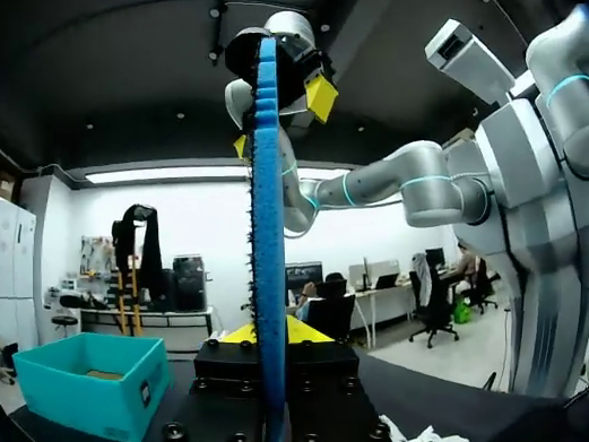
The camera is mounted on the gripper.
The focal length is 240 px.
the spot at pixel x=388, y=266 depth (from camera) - 368 cm
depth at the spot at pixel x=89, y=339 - 47 cm
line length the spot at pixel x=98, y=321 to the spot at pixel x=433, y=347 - 427 cm
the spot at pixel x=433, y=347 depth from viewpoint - 217 cm
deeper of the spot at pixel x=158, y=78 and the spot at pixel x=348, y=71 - the spot at pixel x=348, y=71
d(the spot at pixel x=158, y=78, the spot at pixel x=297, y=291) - 323 cm
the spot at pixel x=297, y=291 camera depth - 312 cm
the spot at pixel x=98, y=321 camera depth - 219 cm
